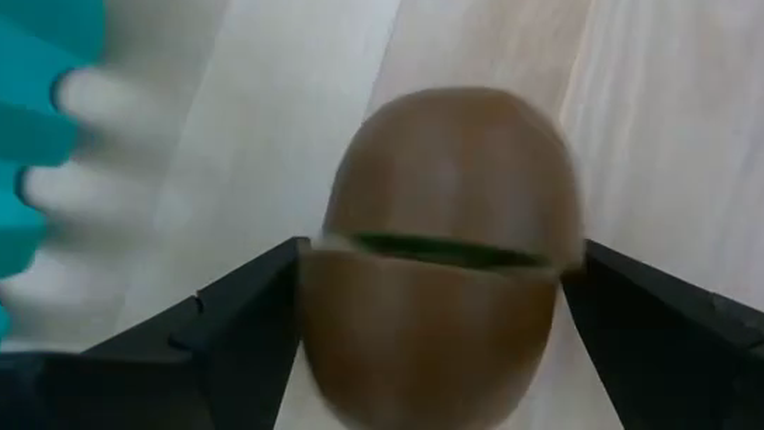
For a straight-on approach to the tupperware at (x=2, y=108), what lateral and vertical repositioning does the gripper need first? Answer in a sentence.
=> Jog 9.3 cm to the left and 3.7 cm up.
